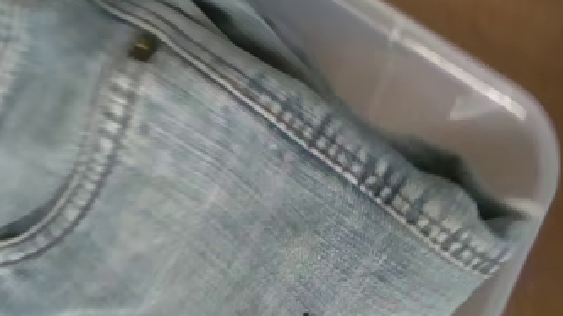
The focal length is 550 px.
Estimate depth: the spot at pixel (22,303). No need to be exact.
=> 9in
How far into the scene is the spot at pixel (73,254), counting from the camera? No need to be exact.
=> 9in
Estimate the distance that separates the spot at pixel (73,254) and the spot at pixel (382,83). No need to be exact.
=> 8in
